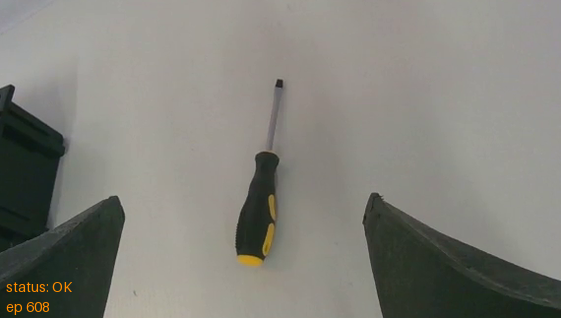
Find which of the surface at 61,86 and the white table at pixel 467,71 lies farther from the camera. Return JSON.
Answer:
{"estimate": "surface at 61,86"}
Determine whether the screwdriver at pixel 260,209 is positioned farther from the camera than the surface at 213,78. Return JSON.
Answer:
{"estimate": false}
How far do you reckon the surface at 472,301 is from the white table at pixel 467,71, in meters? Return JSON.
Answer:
{"estimate_m": 0.238}
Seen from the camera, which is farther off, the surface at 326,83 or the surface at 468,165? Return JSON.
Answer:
{"estimate": "surface at 326,83"}
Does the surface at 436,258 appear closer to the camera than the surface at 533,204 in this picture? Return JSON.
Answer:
{"estimate": true}
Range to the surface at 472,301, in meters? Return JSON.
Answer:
{"estimate_m": 0.082}
